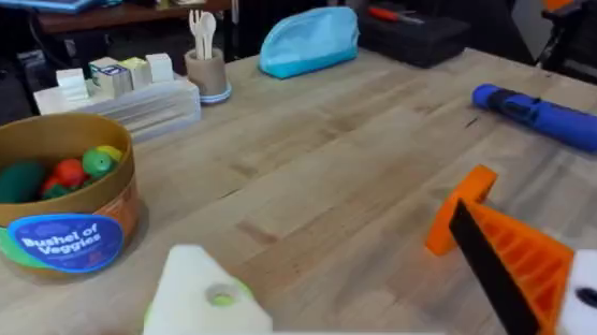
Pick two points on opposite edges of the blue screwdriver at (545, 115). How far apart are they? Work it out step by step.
Actual size ≈ 4.3 cm
Edges: (540, 132), (550, 103)
Size in the image = √((550 - 540)² + (132 - 103)²) = 31 px
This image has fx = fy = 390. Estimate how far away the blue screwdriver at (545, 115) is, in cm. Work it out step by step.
Distance from the camera = focal length × actual size / size in the image = 390 × 4.3 / 31 = 54.1 cm
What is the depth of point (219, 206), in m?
0.431
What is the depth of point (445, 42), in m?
0.761
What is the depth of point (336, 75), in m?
0.729
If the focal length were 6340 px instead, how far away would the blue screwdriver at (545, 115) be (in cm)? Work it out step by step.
Distance from the camera = focal length × actual size / size in the image = 6340 × 4.3 / 31 = 879.4 cm
